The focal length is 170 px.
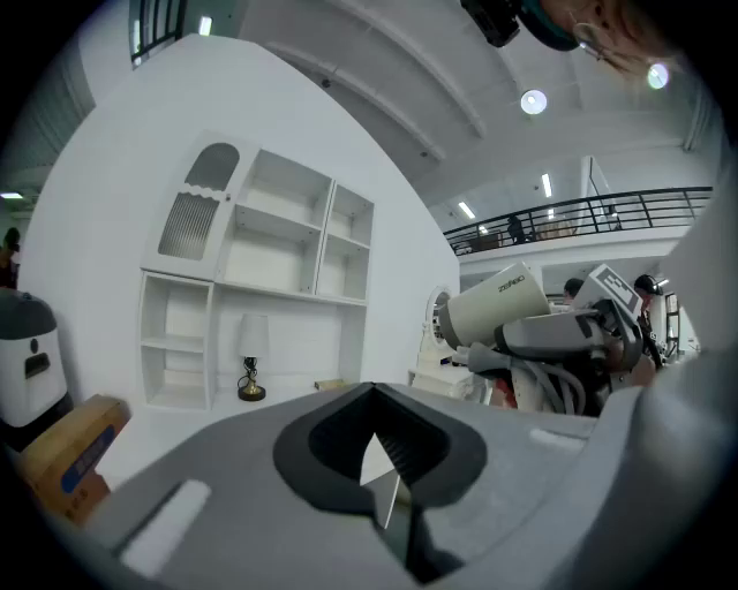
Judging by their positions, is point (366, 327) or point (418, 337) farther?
point (418, 337)

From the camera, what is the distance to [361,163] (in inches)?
49.91

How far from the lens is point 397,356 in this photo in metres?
1.375

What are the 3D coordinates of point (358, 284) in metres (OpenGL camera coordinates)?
(-0.074, 0.076, -0.992)

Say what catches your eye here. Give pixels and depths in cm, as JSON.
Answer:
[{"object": "hair dryer", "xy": [495, 305], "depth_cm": 15.3}]

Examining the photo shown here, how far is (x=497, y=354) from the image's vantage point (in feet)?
0.416

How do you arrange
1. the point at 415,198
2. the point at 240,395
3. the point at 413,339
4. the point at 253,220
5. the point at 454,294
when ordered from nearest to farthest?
the point at 240,395, the point at 253,220, the point at 413,339, the point at 415,198, the point at 454,294

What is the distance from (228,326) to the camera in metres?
0.713

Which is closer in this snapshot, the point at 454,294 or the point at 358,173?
the point at 358,173

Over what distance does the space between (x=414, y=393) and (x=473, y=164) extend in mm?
6173

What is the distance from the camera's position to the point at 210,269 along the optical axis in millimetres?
489

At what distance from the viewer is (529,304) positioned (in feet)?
0.431

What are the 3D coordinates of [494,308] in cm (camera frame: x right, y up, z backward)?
(12.4, -1.1, -15.3)

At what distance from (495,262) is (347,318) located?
3728 millimetres

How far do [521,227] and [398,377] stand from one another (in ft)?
14.567

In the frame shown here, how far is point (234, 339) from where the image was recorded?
72.5 cm

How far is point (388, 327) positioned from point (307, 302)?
2.117ft

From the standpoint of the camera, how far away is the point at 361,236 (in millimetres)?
1043
